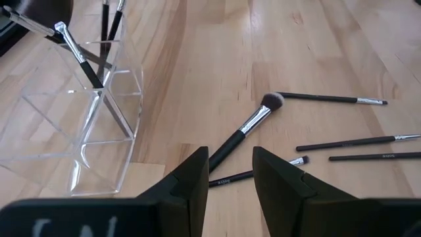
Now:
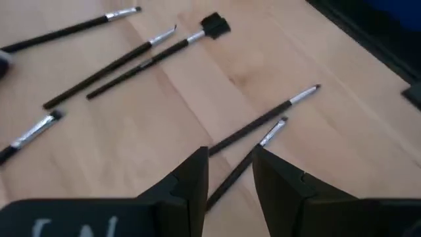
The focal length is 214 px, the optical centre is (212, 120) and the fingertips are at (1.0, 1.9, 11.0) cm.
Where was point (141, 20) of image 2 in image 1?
[384, 112]
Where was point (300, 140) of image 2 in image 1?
out of view
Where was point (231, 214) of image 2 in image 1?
out of view
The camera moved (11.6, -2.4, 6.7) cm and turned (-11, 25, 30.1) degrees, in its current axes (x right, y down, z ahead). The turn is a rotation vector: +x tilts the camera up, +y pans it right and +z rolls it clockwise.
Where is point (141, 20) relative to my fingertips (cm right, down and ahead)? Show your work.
Match in image 1: (384, 112)
Lens distortion: small
Without the rotation = (384, 112) rotated by (11, -25, -30.1) degrees = (241, 25)
Shift in x = 241 - 141 = 100 px
Pixels from centre = 241 - 212 = 29 px
Depth = (focal length * move right - pixels from centre * move ahead) / shift = (214 * 11.6 - 29 * 6.7) / 100 = (2482.4 - 194.3) / 100 = 2288.1 / 100 = 22.9 cm
Right of the camera ≈ -7.7 cm
Down from the camera ≈ -10.9 cm
From the fingertips = (right, down, depth) - fingertips = (-7.7, -10.9, 22.9) - (1.0, 1.9, 11.0) = (-8.7, -12.8, 11.9) cm
If I closed now, would that point be between the fingertips? no
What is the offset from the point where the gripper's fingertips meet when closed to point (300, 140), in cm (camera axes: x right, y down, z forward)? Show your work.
Match in image 1: out of view, so can't triangulate
Depth by eye ≈ 17.1 cm
Right of the camera = (x - centre x) * depth / focal length = (300 - 212) * 17.1 / 214 = 7.0 cm
Down from the camera = (y - centre y) * depth / focal length = (140 - 120) * 17.1 / 214 = 1.6 cm
From the fingertips = (right, down, depth) - fingertips = (7.0, 1.6, 17.1) - (1.0, 1.9, 11.0) = (6.0, -0.3, 6.1) cm
If I closed now, would that point be between the fingertips? no
